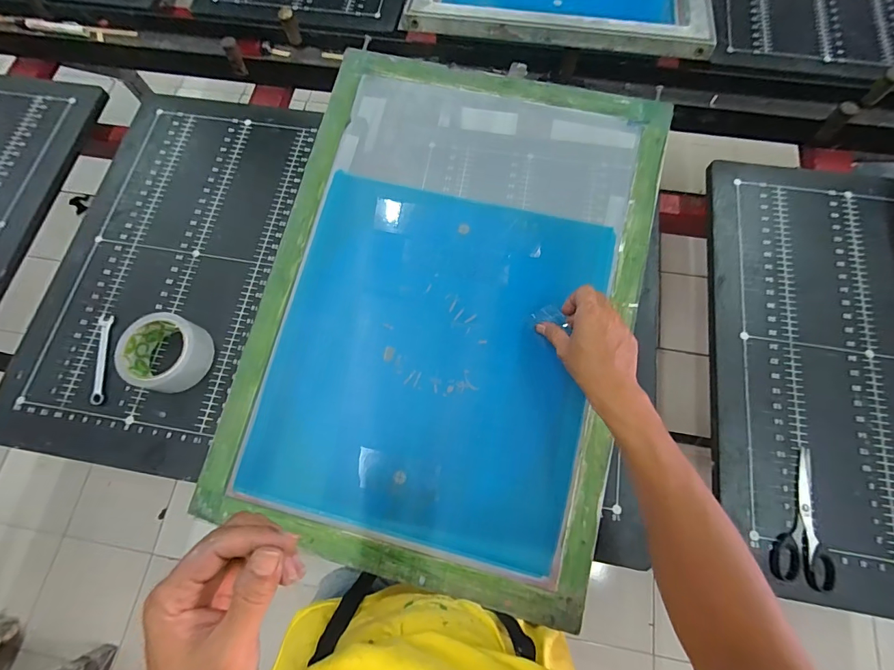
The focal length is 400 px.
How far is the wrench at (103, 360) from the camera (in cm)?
55.1
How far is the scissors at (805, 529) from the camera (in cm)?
47.5
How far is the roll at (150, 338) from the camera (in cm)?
52.9
